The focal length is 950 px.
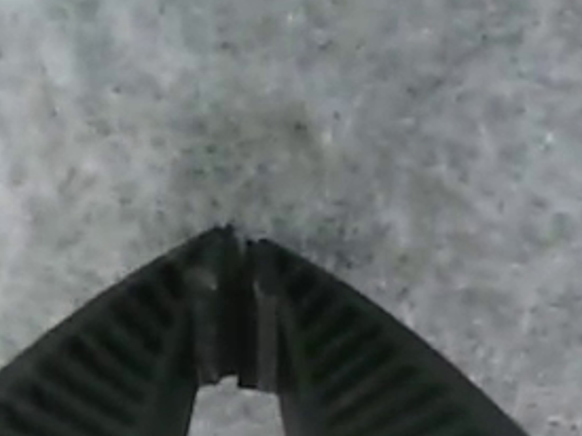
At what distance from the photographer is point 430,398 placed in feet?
0.326

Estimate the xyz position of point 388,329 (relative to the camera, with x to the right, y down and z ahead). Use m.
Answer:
(0.011, 0.012, 0.108)

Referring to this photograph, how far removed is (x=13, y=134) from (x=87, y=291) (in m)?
0.023

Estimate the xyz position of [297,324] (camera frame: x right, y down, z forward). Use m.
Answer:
(0.001, 0.012, 0.111)

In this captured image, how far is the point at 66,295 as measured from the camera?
0.129 meters

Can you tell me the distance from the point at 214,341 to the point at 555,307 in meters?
0.047

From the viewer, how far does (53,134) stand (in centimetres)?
12.2

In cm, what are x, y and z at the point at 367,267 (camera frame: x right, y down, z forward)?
(1.0, 0.7, 12.7)

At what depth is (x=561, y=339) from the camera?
13.1cm

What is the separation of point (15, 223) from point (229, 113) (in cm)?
3.2

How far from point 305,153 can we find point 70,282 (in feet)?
0.117

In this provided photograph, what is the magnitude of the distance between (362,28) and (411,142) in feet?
0.053

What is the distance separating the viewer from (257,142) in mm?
122

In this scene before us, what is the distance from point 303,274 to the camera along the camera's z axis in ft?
0.383

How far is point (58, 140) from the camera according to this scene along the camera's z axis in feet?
0.400

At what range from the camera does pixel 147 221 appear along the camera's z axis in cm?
12.5

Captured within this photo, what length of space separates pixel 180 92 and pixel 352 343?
0.125 feet

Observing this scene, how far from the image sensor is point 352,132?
0.121 metres
